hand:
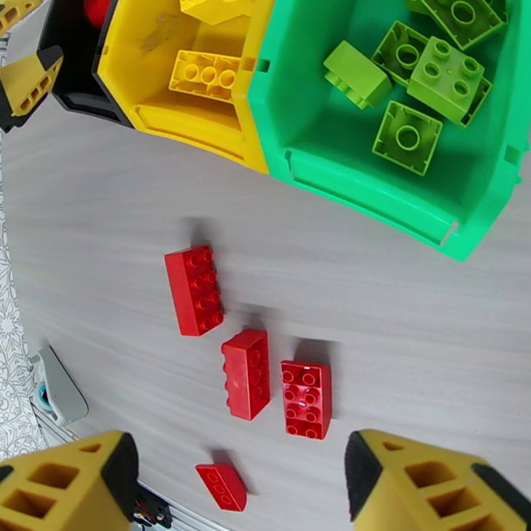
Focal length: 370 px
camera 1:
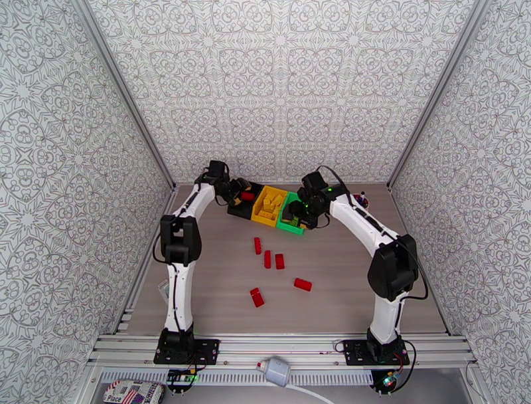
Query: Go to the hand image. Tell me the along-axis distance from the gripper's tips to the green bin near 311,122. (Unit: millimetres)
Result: Something like 157 mm.
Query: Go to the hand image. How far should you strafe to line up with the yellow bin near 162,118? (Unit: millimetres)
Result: It comes to 59 mm left.
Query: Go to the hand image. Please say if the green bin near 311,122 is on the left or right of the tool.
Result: Right.
